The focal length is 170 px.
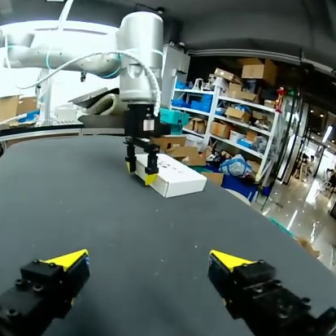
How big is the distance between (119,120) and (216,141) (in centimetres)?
179.8

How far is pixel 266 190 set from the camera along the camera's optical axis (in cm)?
235.4

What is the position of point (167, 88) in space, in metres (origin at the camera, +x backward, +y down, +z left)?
(-3.630, -1.835, -0.025)

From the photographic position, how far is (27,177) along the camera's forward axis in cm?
34.8

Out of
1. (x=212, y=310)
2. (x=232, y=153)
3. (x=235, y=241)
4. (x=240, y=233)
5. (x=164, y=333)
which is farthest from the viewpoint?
(x=232, y=153)

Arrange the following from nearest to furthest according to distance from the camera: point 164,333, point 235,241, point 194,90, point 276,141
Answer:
point 164,333
point 235,241
point 276,141
point 194,90

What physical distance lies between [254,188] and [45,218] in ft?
8.362

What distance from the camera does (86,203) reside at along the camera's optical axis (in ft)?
1.050

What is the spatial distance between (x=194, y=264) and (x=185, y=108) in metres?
3.577

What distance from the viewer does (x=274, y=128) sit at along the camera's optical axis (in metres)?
2.117

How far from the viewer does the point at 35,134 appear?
1.096 metres

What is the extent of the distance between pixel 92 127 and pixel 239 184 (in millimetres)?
2086

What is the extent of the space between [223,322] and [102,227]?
0.246 meters

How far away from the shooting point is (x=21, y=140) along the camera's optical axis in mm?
1074

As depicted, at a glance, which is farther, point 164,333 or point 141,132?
point 141,132

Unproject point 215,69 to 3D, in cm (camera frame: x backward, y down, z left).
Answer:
(-325.9, -220.2, -110.1)

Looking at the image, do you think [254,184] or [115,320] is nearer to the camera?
[115,320]

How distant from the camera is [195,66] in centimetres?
360.5

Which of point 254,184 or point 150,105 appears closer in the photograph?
point 150,105

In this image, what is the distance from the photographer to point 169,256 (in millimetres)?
243

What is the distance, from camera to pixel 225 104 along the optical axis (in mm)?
2819

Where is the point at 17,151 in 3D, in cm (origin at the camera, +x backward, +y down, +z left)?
(-50.1, -9.4, 61.2)

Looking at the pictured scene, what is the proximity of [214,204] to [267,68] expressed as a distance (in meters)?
2.760
